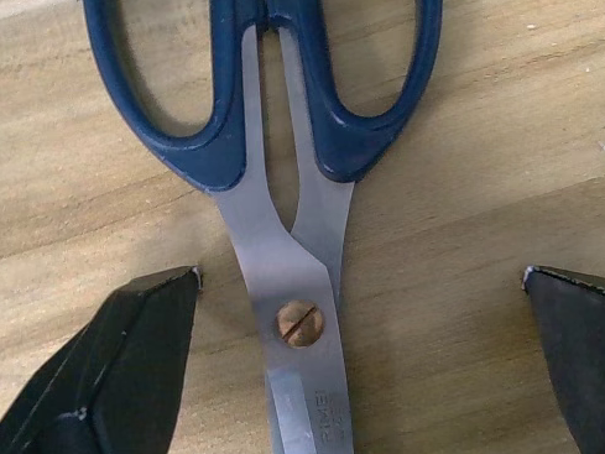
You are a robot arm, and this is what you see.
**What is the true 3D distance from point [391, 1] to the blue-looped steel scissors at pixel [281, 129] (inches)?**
1.5 inches

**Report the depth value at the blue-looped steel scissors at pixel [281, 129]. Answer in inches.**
4.3 inches

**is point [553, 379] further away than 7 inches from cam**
no

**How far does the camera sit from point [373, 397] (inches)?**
4.1 inches

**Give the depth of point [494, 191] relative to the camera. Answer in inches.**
4.2 inches

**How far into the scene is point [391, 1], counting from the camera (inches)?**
4.4 inches

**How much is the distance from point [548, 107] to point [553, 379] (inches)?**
2.4 inches

